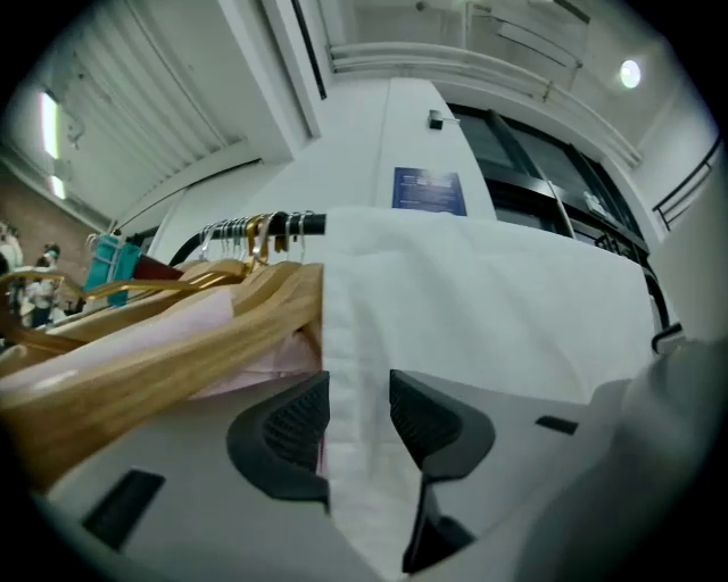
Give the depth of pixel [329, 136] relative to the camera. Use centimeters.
89.5

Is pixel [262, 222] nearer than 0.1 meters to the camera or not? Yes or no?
no

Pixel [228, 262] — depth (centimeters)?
15.4

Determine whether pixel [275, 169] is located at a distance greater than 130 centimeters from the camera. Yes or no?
no

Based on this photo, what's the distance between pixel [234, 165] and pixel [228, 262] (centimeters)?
138.6

